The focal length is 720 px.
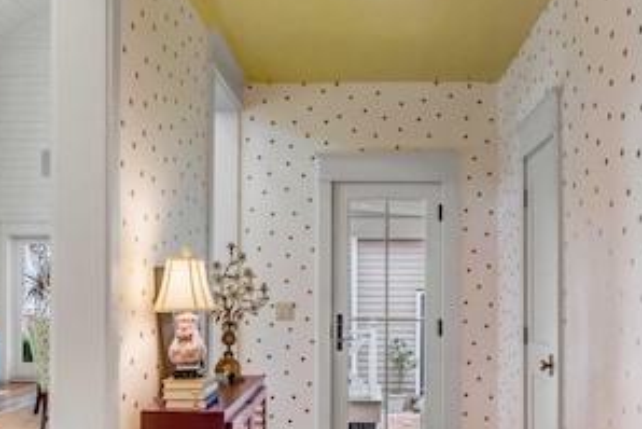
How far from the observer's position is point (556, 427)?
324 cm

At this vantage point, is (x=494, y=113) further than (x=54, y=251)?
Yes

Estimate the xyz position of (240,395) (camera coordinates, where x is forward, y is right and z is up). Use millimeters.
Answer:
(3054, -344, -780)

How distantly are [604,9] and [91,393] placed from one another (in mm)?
2284

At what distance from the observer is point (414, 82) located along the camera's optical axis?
16.2 ft

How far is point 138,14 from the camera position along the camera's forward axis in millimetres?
2810

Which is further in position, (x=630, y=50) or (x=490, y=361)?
(x=490, y=361)

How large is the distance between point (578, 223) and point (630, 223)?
616 mm

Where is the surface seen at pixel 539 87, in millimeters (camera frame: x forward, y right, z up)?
(3747, 1122, 639)

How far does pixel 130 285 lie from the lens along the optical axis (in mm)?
2641

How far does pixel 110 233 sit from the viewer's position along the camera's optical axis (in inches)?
94.2

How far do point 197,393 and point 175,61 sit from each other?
1.51m

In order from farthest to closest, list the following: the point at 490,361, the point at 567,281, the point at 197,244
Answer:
the point at 490,361, the point at 197,244, the point at 567,281

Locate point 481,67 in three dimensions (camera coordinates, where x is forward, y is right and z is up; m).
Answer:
(4.64, 1.02, 0.91)

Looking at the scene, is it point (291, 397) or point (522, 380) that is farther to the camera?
point (291, 397)

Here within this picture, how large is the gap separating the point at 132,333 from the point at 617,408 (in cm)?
176

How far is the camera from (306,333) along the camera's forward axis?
15.8 ft

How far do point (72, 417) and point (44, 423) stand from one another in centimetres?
450

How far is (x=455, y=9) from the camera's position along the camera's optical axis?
3.75 metres

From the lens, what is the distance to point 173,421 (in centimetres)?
257

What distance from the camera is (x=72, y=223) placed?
239 cm

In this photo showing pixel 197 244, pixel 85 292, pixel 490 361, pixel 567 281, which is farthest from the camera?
pixel 490 361

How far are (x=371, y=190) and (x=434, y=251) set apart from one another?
58cm
